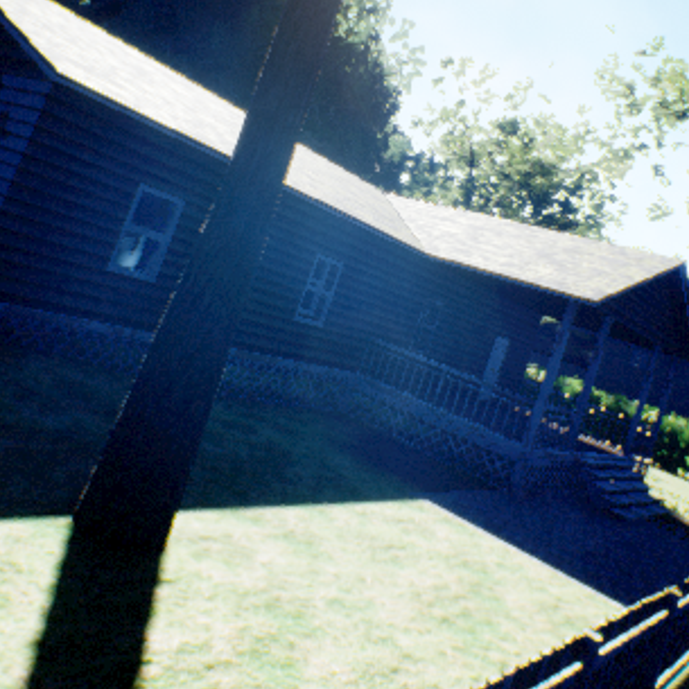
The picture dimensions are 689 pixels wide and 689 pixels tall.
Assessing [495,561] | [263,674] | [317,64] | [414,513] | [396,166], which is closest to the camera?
[263,674]

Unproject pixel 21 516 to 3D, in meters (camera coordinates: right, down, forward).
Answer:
(-3.01, 1.51, 7.36)

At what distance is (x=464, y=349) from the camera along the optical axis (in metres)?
23.0

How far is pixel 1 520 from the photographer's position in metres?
7.13

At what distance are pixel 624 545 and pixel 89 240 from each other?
11835mm

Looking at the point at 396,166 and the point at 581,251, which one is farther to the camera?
the point at 396,166

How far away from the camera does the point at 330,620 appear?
7501 mm

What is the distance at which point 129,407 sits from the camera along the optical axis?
24.2 ft

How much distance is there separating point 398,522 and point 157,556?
15.4 feet

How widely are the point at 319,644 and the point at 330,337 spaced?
1118cm

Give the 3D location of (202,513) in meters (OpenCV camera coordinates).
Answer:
(-1.62, 1.86, 9.00)

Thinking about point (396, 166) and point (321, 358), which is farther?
point (396, 166)

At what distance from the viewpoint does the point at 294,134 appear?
24.1 feet

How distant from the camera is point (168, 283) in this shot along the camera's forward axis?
1363 cm

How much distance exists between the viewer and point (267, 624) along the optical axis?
22.9 feet

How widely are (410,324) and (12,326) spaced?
1098 cm

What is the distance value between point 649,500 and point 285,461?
39.2 feet

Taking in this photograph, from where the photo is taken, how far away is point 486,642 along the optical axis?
325 inches

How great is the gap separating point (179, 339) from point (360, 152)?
47328mm

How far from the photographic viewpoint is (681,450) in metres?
34.4

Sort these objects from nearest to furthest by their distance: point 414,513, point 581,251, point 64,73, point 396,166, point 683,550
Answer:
point 64,73 → point 414,513 → point 683,550 → point 581,251 → point 396,166

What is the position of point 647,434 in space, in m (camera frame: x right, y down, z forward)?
(9.65, 2.68, 23.43)
